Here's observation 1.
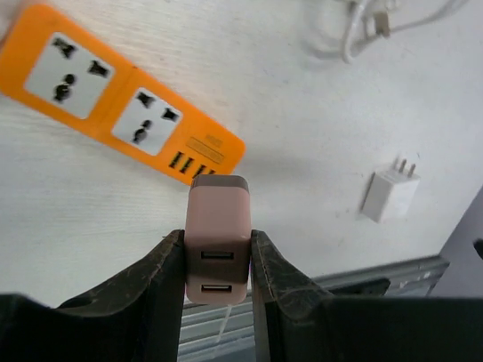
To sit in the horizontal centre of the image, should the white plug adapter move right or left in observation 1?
left
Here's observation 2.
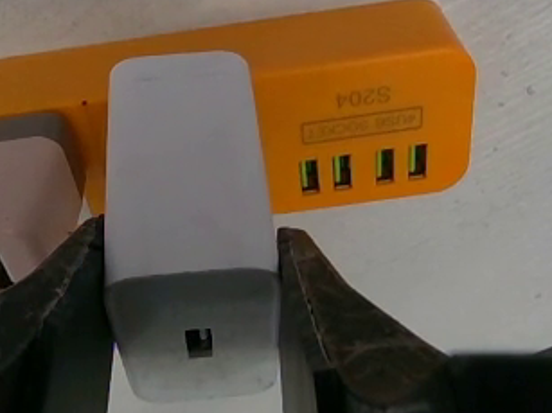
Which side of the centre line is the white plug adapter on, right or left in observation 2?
left
